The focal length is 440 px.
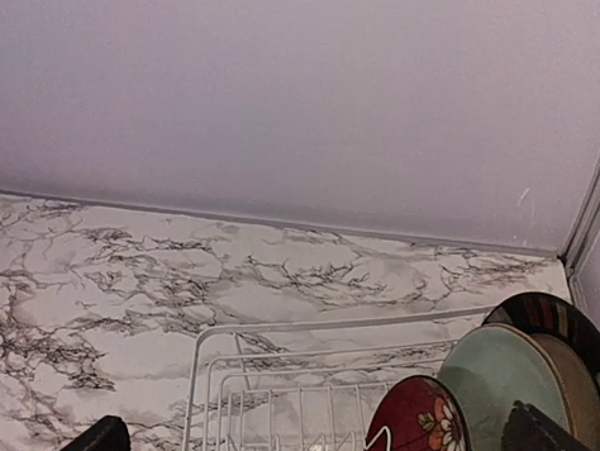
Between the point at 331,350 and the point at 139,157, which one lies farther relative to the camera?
the point at 139,157

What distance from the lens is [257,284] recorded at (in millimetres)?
579

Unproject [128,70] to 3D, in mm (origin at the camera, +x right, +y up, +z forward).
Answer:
(-254, 228, 583)

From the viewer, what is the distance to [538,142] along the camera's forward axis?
51.3cm

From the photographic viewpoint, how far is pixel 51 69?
606mm

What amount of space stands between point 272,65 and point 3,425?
1.855 feet

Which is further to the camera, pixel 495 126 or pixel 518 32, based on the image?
pixel 495 126

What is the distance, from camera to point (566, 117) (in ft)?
1.57

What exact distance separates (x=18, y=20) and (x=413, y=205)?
0.70m

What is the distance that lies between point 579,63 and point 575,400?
1.351 ft

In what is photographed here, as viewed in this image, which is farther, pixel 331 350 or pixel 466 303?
pixel 466 303

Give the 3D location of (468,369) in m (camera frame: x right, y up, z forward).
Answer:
(0.141, -0.120, 0.333)

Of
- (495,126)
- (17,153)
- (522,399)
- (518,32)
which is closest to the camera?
(522,399)

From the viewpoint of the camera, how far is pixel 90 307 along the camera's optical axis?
552mm

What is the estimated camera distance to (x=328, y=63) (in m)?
0.52

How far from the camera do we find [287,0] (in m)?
0.48

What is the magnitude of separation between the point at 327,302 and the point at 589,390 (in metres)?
0.36

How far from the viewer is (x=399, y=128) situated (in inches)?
21.78

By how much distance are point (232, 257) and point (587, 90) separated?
53.5cm

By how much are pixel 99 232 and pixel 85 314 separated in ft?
0.59

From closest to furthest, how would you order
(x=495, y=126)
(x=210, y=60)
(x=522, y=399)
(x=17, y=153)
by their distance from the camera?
(x=522, y=399) < (x=495, y=126) < (x=210, y=60) < (x=17, y=153)

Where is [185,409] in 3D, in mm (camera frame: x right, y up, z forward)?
(-125, -200, 437)

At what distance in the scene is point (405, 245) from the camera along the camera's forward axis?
0.62 m
